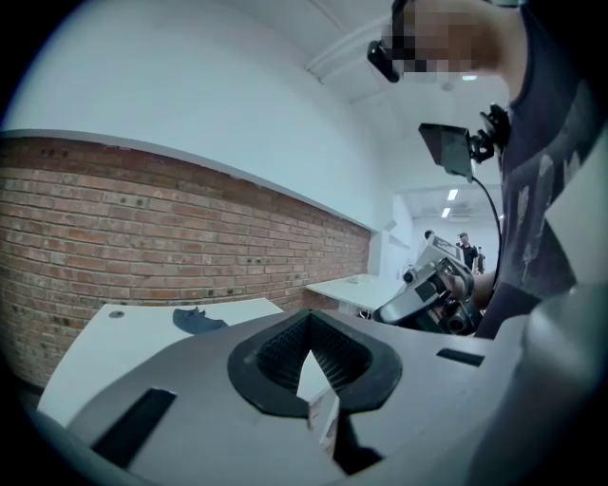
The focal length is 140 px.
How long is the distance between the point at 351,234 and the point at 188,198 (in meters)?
1.54

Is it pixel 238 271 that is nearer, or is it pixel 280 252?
pixel 238 271

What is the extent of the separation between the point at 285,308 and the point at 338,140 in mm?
1544

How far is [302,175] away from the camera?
88.6 cm

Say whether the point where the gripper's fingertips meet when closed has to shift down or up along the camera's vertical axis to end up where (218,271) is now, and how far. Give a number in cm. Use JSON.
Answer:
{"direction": "down", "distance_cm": 10.4}

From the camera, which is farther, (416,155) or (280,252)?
(416,155)

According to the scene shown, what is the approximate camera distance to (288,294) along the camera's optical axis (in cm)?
100.3

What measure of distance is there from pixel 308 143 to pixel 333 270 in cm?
114.2

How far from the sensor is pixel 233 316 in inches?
19.91

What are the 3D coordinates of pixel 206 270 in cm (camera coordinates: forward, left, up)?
(62.1, 49.8, -14.7)

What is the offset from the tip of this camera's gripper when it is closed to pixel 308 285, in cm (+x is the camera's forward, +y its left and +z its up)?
(100.4, -0.2, -30.3)

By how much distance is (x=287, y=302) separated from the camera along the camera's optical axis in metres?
1.00

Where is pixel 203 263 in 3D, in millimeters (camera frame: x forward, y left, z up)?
(612, 506, -112)

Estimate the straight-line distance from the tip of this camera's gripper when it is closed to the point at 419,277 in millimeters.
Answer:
172

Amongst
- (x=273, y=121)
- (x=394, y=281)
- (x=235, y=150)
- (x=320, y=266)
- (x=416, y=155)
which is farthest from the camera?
(x=416, y=155)

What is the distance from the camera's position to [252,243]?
0.80 metres

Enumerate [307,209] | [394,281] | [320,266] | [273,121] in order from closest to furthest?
[273,121], [307,209], [320,266], [394,281]

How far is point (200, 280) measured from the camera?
599 millimetres

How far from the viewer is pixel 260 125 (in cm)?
64.5

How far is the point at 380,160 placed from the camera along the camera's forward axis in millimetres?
2140

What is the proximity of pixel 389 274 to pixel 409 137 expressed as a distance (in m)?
2.87

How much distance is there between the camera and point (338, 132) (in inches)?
46.97

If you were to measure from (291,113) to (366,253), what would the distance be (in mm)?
1901

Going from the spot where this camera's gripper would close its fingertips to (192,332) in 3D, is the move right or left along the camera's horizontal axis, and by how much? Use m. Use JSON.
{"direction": "left", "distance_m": 0.366}

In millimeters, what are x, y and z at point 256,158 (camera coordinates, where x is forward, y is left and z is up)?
(650, 259, 416)

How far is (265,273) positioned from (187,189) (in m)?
0.63

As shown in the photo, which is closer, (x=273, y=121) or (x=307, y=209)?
(x=273, y=121)
